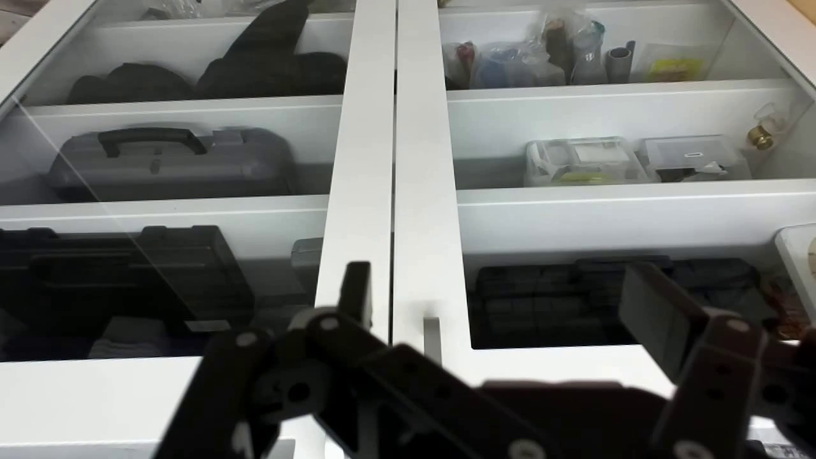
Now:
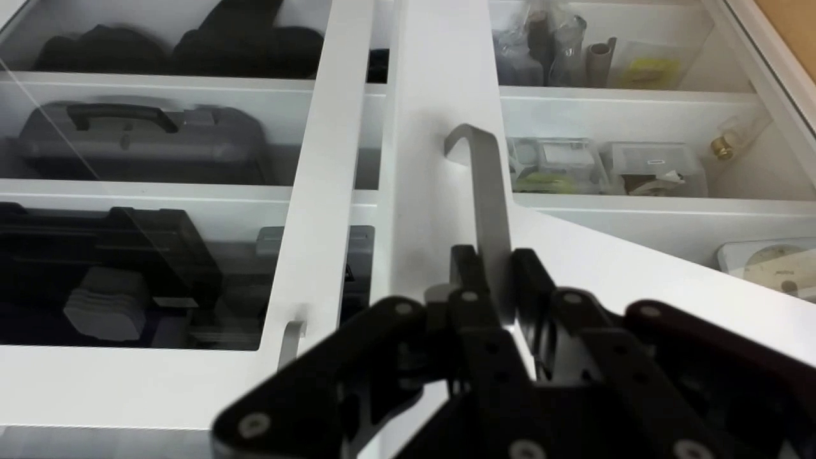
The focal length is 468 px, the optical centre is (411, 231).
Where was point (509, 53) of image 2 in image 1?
[530, 61]
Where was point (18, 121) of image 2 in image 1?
[50, 154]
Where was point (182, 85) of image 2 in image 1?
[210, 108]
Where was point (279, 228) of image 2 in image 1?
[316, 239]
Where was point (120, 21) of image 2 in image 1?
[146, 58]
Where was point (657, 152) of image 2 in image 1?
[693, 145]
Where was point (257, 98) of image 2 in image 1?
[285, 116]
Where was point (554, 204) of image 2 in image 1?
[599, 195]
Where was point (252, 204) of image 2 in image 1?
[286, 214]
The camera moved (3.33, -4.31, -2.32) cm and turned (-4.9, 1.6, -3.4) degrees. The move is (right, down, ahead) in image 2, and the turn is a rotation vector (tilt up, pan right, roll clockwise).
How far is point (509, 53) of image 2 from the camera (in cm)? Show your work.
Match in image 1: (530, 61)
Lens distortion: small
With the camera's turn undone = (530, 61) rotated by (4.9, -1.6, 3.4) degrees = (531, 23)
Shift in y = 23 - 53 = -30 px
Pixels from centre = 23 - 231 = -208 px
Depth = (focal length * move down - pixels from centre * move ahead) / shift = (468 * (-4.31) - (-208) * (-2.32)) / (-30) = (-2017.08 - 482.56) / (-30) = -2499.64 / (-30) = 83.3 cm
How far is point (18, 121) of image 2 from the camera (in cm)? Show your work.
Match in image 1: (50, 154)
Lens distortion: small
With the camera's turn undone = (50, 154) rotated by (4.9, -1.6, 3.4) degrees = (28, 87)
Shift in y = 87 - 121 = -34 px
Pixels from centre = 87 - 231 = -144 px
Depth = (focal length * move down - pixels from centre * move ahead) / shift = (468 * (-4.31) - (-144) * (-2.32)) / (-34) = (-2017.08 - 334.08) / (-34) = -2351.16 / (-34) = 69.2 cm
